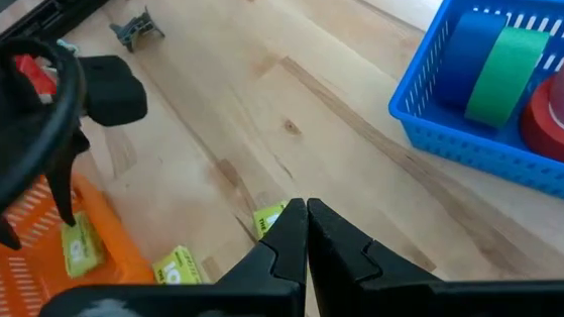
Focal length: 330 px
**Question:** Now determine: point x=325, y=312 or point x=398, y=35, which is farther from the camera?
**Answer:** Point x=398, y=35.

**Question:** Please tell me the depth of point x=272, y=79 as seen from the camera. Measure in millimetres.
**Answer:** 319 mm.

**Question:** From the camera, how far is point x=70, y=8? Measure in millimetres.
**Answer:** 454 mm.

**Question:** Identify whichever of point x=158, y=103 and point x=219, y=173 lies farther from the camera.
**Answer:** Point x=158, y=103.

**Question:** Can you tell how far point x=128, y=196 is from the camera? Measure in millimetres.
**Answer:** 309 mm.

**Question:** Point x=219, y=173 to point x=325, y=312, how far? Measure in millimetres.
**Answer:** 220 mm.

